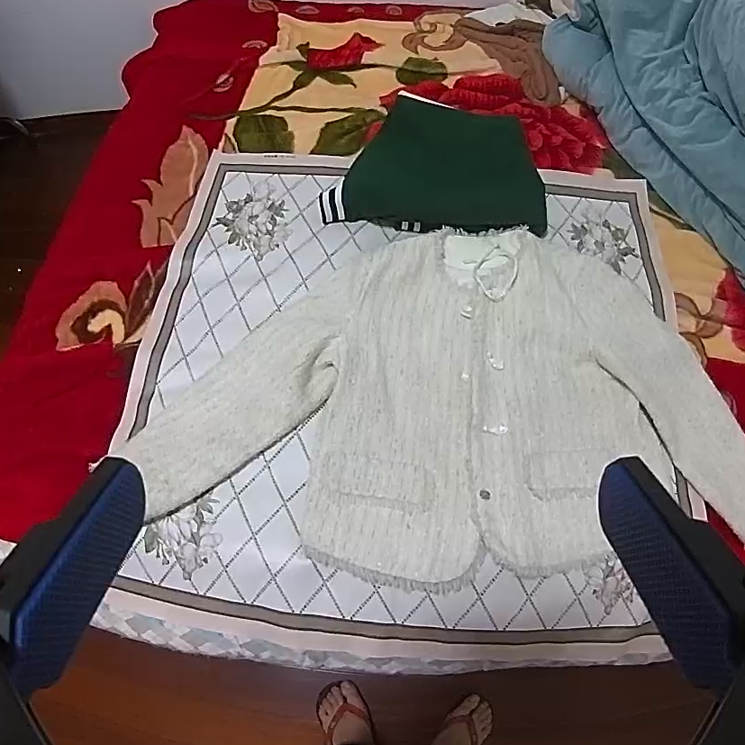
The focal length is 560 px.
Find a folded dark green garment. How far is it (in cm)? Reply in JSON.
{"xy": [446, 175], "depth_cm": 81.6}
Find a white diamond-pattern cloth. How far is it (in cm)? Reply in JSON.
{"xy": [230, 337], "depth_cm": 73.5}
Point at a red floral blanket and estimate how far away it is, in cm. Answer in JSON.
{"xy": [68, 247], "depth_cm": 83.9}
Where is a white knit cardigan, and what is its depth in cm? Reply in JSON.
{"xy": [455, 400], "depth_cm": 64.1}
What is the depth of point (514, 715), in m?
0.72
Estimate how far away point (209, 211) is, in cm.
86.1
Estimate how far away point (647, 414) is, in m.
0.62
